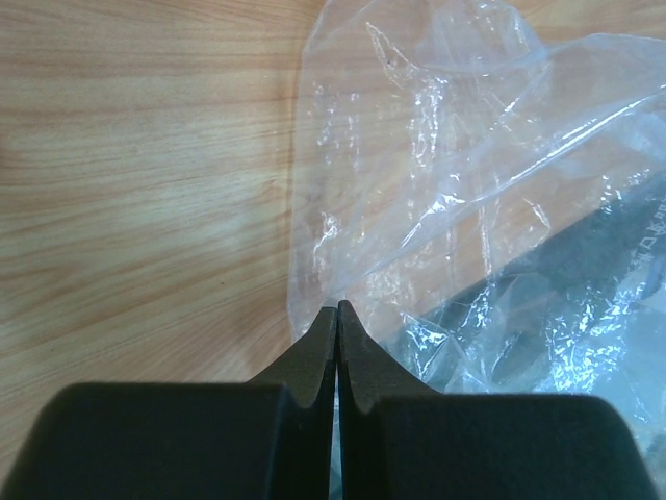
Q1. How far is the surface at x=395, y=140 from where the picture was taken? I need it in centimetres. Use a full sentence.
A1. The distance between the lens and the surface at x=395, y=140 is 18 centimetres.

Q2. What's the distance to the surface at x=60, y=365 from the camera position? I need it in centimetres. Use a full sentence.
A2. Looking through the camera, the surface at x=60, y=365 is about 12 centimetres away.

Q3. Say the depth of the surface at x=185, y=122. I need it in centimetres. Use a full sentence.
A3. The surface at x=185, y=122 lies at roughly 12 centimetres from the camera.

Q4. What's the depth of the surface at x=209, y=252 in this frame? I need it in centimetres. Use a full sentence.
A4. Measured from the camera, the surface at x=209, y=252 is 14 centimetres away.

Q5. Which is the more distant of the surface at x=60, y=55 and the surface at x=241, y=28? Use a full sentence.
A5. Out of the surface at x=60, y=55 and the surface at x=241, y=28, the one further from the camera is the surface at x=241, y=28.

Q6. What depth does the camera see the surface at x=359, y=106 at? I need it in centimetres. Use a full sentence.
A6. Along the camera's viewing axis, the surface at x=359, y=106 is 16 centimetres out.

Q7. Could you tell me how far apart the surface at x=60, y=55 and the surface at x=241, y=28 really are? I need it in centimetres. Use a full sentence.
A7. A string stretched from the surface at x=60, y=55 to the surface at x=241, y=28 would measure 5 centimetres.

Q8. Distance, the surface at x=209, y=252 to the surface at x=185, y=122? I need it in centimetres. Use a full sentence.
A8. From the surface at x=209, y=252 to the surface at x=185, y=122 it is 4 centimetres.

